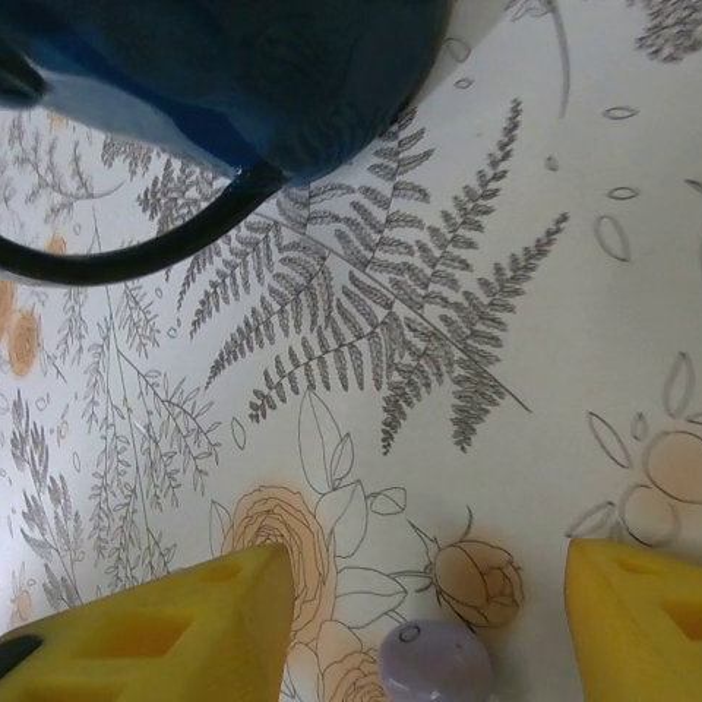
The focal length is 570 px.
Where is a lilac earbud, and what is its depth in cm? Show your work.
Location: (436, 661)
Edges: (378, 660), (490, 660)
Apparent size = 490 − 378 = 112 px
Real size ≈ 2.1 cm
Depth = focal length × real size / apparent size = 570 × 2.1 / 112 = 10.7 cm
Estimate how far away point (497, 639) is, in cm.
10.5
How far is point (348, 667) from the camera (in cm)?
12.4
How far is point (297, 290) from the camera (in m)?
0.148
